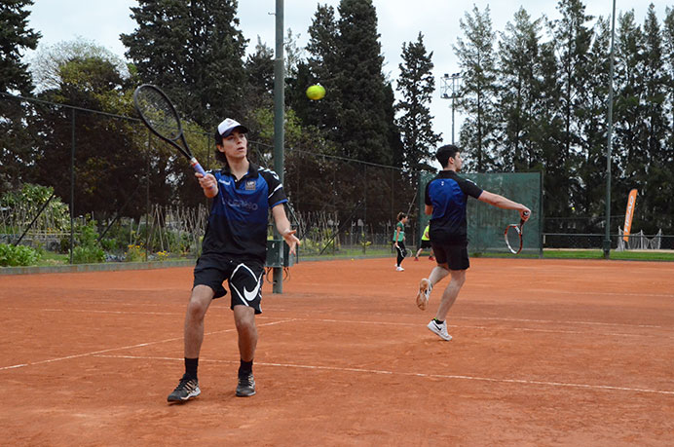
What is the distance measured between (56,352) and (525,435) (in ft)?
14.1

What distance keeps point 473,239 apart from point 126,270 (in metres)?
18.0

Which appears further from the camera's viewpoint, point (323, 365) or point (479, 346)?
point (479, 346)

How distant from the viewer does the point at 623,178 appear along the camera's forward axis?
173ft

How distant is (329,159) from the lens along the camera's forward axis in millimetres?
29156

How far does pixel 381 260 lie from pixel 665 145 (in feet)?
101

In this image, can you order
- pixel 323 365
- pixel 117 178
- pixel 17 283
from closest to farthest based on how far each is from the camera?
pixel 323 365, pixel 17 283, pixel 117 178

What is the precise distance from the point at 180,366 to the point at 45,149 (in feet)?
49.9

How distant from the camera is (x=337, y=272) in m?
21.0

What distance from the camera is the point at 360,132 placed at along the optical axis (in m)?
52.9

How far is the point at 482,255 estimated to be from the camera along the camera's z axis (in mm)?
34281

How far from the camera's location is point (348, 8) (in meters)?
53.7

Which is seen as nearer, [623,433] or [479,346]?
[623,433]

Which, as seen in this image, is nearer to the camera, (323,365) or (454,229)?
(323,365)

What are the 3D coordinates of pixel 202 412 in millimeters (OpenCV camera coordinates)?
(-772, 1081, 4570)

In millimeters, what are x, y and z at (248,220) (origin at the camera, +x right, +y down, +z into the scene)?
(-554, -18, 5023)

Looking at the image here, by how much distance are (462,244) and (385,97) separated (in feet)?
162

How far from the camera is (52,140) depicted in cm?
2003

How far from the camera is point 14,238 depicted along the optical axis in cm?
1994

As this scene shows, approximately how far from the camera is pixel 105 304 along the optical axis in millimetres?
11133

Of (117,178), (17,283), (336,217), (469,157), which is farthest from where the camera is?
(469,157)

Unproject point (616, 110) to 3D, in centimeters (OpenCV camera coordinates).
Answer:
(1818, -736, 5203)

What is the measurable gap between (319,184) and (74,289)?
50.4 ft
